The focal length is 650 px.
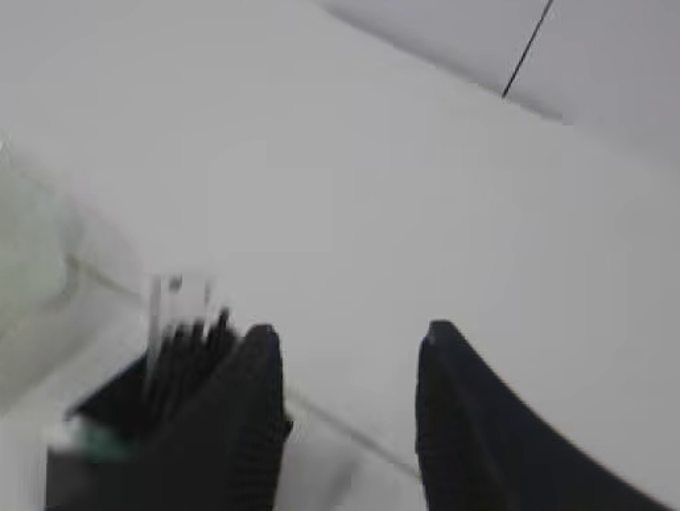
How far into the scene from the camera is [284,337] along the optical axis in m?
0.461

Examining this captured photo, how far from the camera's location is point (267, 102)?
0.682m

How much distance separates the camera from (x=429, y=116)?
0.757 m

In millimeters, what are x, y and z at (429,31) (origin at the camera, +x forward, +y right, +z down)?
(865, 123, -307)

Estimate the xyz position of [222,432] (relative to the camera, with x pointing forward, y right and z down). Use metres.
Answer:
(0.084, -0.015, 0.022)

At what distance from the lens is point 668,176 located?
803 mm

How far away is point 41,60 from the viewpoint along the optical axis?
63.0 centimetres

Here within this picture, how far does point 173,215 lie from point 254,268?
81 millimetres

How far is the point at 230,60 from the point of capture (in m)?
0.729

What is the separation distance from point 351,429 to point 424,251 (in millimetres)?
200

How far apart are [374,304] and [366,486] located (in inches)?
5.85

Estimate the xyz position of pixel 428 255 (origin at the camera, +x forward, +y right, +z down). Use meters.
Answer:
(0.568, 0.078, 0.000)

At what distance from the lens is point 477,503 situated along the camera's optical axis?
3.14 inches

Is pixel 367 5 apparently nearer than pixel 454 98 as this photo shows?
No

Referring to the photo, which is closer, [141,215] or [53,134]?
[141,215]

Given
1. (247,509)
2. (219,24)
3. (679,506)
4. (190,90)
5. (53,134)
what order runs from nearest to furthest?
(247,509) → (679,506) → (53,134) → (190,90) → (219,24)

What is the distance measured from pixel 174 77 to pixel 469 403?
0.647 m

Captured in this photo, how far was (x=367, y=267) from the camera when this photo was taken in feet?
1.759

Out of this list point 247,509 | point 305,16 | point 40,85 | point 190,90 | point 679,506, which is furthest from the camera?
point 305,16

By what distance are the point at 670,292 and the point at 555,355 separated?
18.4 centimetres

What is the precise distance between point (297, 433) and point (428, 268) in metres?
0.204

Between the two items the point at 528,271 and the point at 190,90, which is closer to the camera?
the point at 528,271

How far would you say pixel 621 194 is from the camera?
74.0 centimetres
